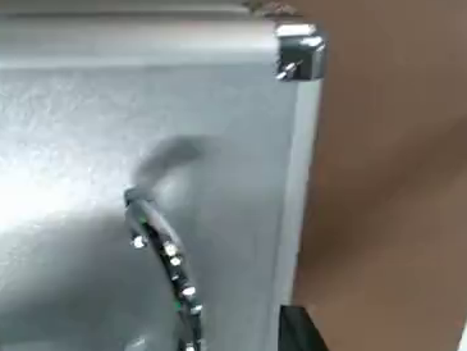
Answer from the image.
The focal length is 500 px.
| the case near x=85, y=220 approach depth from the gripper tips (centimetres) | 5.5 |
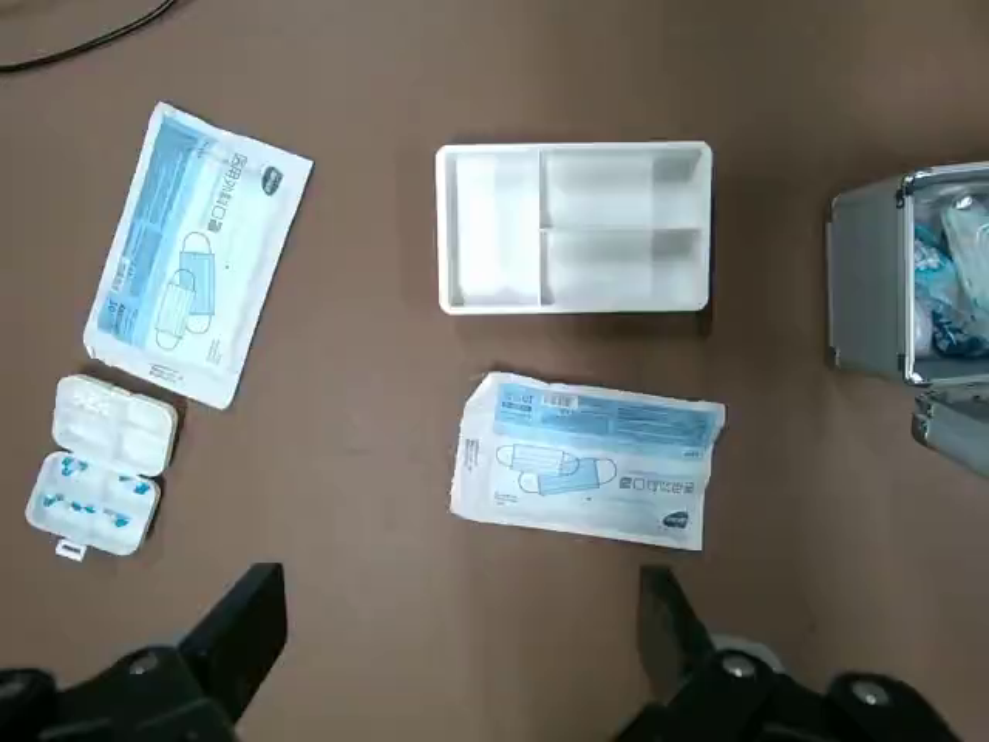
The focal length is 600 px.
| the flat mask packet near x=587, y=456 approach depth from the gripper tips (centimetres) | 40.0 |
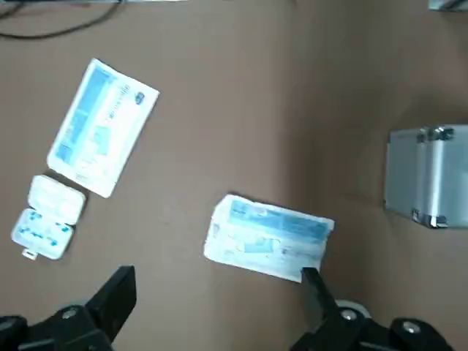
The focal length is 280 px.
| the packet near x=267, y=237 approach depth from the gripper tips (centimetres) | 41.2 |
